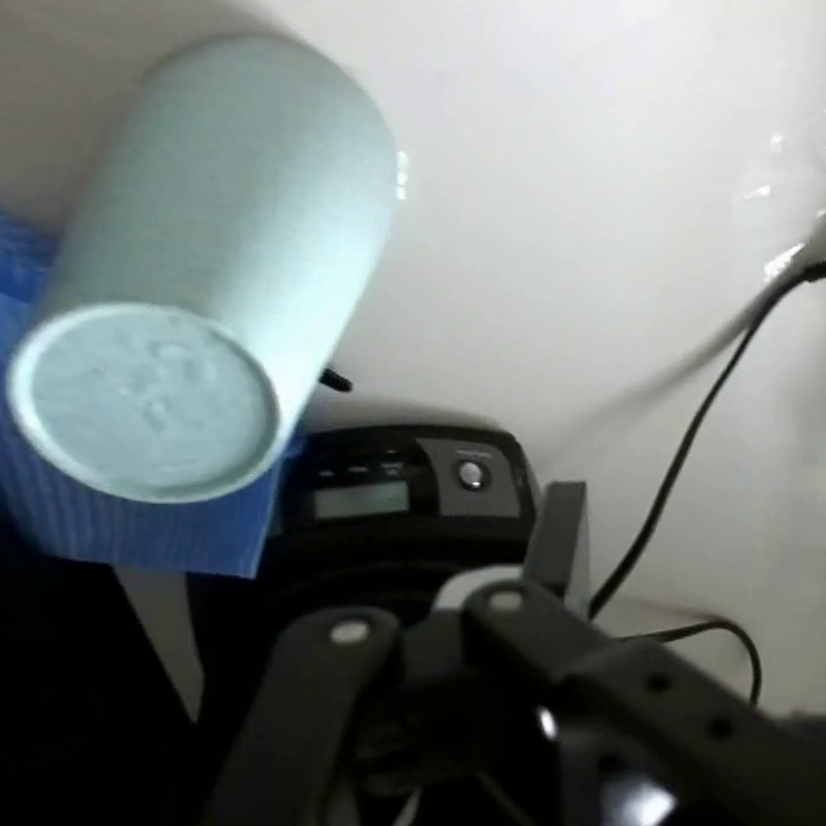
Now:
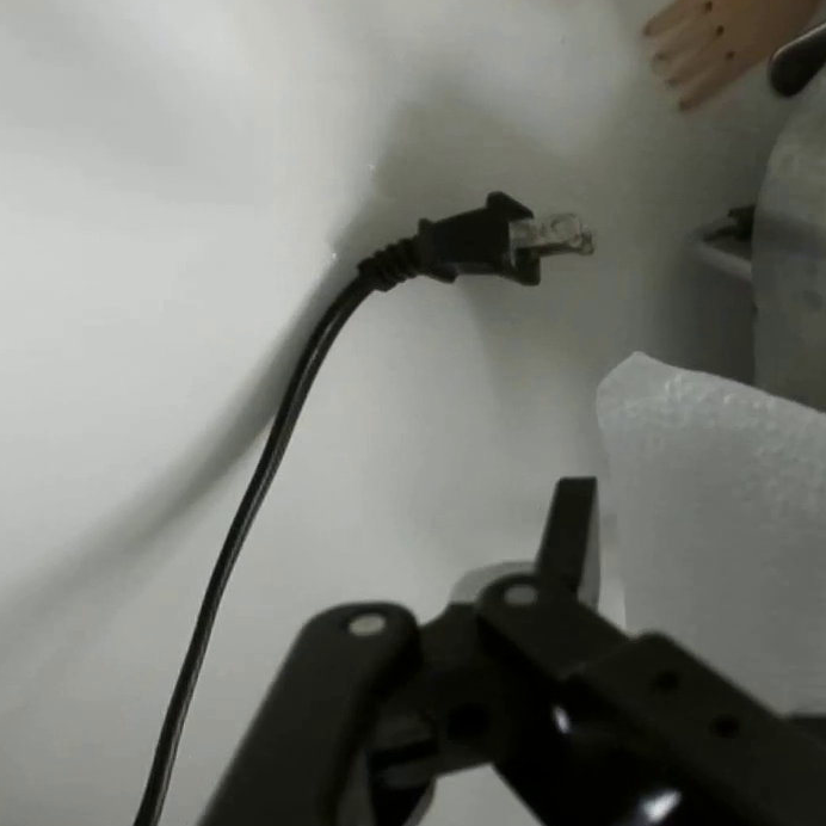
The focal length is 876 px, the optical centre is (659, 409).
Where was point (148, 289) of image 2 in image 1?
[699, 269]
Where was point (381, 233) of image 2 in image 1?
[819, 251]
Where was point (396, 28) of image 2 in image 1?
out of view
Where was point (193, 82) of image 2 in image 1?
[751, 171]
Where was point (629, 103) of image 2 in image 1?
out of view
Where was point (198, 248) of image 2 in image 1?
[728, 251]
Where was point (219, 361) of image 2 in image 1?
[719, 307]
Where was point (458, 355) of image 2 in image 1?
out of view
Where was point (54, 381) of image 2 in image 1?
[645, 309]
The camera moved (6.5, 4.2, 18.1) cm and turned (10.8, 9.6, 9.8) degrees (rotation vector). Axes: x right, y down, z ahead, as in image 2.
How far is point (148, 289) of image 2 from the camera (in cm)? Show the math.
Same point in image 1: (699, 269)
Lens distortion: small
With the camera's turn undone = (699, 269) rotated by (-10.8, -9.6, -9.8) degrees = (542, 442)
Disparity in x = 542 - 148 = 394 px
Pixels from centre = 542 - 659 = -117 px
Depth = (focal length × move right - pixels from centre × move ahead) / disparity = (876 × 6.5 - (-117) × 18.1) / 394 = (5694 - (-2117.7)) / 394 = 7811.7 / 394 = 19.8 cm
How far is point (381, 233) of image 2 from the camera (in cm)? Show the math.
Same point in image 1: (819, 251)
Lens distortion: small
With the camera's turn undone = (819, 251) rotated by (-10.8, -9.6, -9.8) degrees = (655, 407)
Disparity in x = 655 - 381 = 274 px
Pixels from centre = 655 - 659 = -4 px
Depth = (focal length × move right - pixels from centre × move ahead) / disparity = (876 × 6.5 - (-4) × 18.1) / 274 = (5694 - (-72.4)) / 274 = 5766.4 / 274 = 21.0 cm
